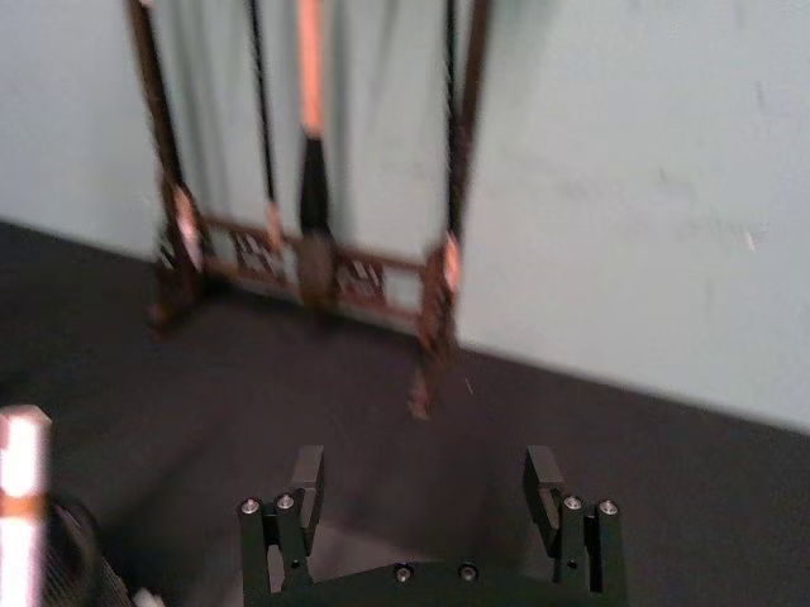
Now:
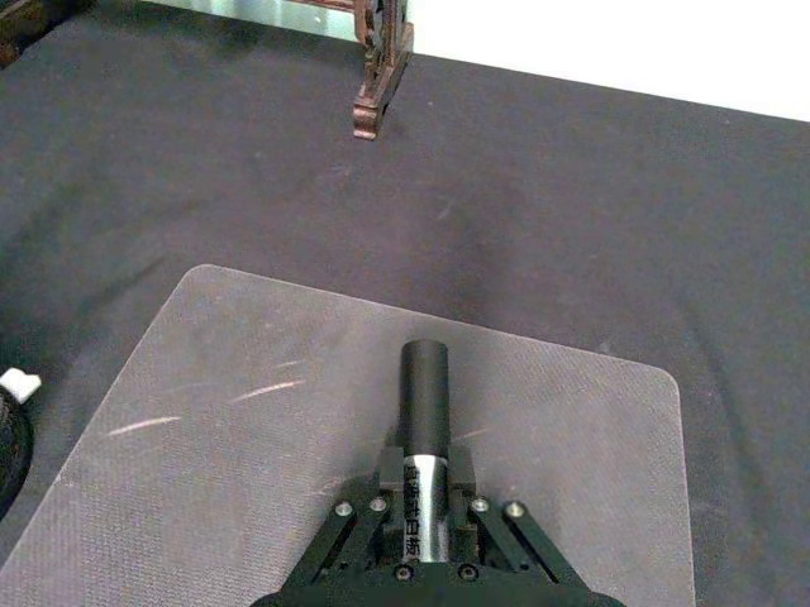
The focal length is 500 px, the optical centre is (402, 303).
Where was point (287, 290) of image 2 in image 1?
[355, 544]
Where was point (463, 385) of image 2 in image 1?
out of view
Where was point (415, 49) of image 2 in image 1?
[461, 346]
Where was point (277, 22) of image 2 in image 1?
[358, 316]
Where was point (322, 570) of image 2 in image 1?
on the gripper
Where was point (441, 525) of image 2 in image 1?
out of view
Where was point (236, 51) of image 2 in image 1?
[326, 336]
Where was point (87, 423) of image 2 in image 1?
out of view
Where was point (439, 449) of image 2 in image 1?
out of view
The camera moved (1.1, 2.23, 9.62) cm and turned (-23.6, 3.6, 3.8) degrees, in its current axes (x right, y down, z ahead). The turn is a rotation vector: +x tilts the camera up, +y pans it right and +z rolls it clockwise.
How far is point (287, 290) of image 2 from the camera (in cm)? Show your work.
In image 1: (355, 544)
Lens distortion: small
Without the rotation = (355, 544) rotated by (23.6, -3.6, -3.8) degrees = (337, 326)
Shift in x = 337 − 287 = 50 px
Pixels from centre = 337 − 402 = -65 px
Depth = (focal length × move right − pixels from centre × move ahead) / shift = (500 × 1.1 − (-65) × 9.62) / 50 = (550 − (-625.3)) / 50 = 1175.3 / 50 = 23.5 cm
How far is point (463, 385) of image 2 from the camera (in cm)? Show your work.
In image 1: out of view, so can't triangulate
Depth ≈ 20.9 cm
